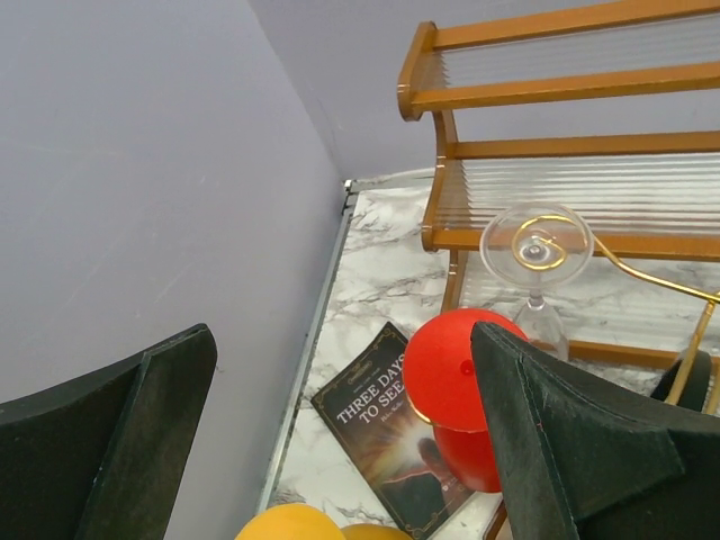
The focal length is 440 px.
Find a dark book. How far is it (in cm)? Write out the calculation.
Position in the image: (363, 405)
Endpoints: (352, 361), (455, 510)
Size in the image = √((455 - 352)² + (510 - 361)²) = 181 px
Physical size ≈ 20.6 cm
Depth = focal length × physical size / size in the image = 440 × 20.6 / 181 = 50.1 cm
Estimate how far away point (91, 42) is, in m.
0.352
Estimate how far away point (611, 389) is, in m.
0.087
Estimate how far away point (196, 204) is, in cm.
45.6
